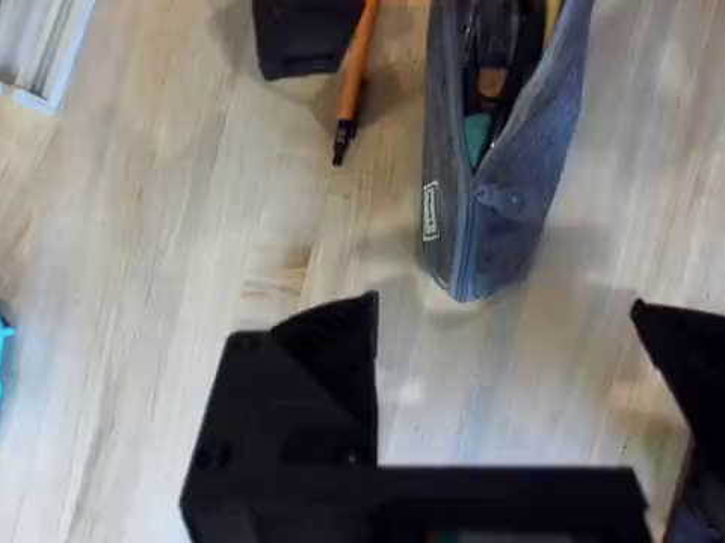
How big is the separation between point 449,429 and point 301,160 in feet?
0.743

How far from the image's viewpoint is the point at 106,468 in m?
0.448

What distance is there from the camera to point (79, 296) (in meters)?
0.453

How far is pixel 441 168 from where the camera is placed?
332 mm

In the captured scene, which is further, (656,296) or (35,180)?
(35,180)

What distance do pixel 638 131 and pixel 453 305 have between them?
0.573 ft

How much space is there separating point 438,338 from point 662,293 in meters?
0.155

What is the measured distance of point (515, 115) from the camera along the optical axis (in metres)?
0.319

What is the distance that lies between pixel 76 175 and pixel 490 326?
349 millimetres

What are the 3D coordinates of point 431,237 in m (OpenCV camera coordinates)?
(0.045, -0.022, 0.361)

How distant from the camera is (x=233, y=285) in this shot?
425mm

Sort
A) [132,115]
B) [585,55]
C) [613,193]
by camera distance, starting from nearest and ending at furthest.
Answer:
[585,55], [613,193], [132,115]

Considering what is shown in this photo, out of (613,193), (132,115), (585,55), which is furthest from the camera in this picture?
(132,115)

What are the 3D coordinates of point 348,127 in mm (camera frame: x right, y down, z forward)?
(-10, -106, 404)

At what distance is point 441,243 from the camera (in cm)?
34.2

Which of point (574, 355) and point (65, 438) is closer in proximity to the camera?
point (574, 355)

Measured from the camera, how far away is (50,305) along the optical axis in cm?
45.9

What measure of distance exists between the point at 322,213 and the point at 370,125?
0.243 feet

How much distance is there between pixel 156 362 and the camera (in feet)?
1.436

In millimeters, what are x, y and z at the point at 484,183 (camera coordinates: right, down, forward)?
(67, -48, 299)

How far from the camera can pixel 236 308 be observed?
0.425 m

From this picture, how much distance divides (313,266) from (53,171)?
233 mm

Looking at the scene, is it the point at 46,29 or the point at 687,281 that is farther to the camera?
the point at 46,29
